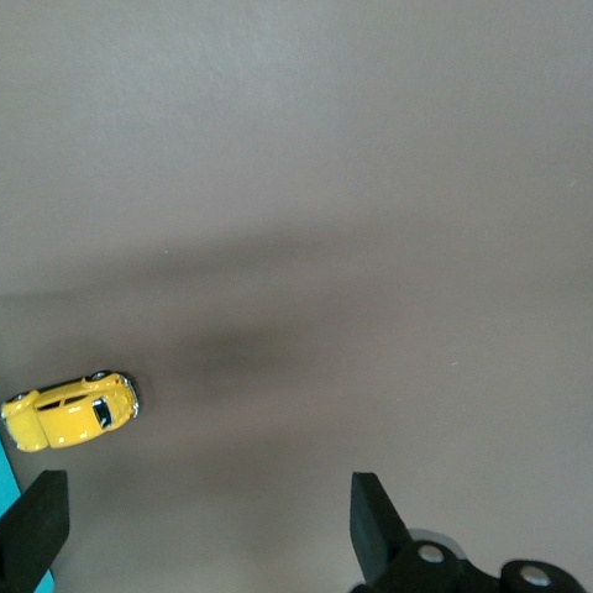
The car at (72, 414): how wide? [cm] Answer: 4.9 centimeters
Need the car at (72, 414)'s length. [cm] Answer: Somewhere around 10.9 centimeters.
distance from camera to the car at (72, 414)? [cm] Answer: I'd say 37.6 centimeters.
